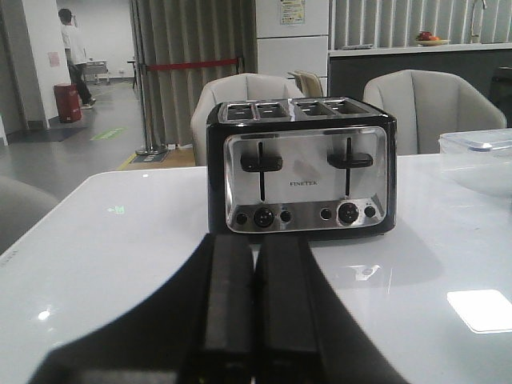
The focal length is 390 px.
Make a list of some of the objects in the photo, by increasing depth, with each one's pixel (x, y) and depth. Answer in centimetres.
1. black and silver toaster: [325, 167]; 52.2 cm
2. clear plastic container: [481, 161]; 71.7 cm
3. beige chair: [22, 205]; 72.6 cm
4. beige chair: [426, 106]; 140.7 cm
5. beige chair: [242, 86]; 156.3 cm

